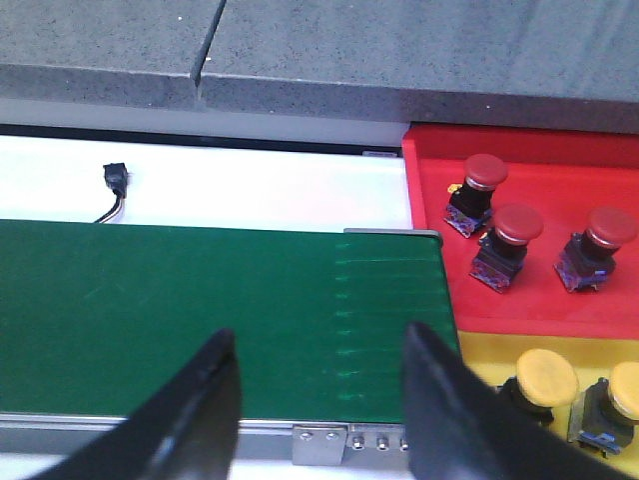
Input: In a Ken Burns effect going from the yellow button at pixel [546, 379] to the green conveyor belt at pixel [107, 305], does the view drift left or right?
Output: Left
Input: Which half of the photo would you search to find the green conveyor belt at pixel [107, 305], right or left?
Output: Left
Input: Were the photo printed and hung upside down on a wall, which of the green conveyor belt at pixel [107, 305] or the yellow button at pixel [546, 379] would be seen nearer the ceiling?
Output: The yellow button
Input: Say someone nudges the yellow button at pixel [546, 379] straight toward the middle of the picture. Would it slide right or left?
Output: Left
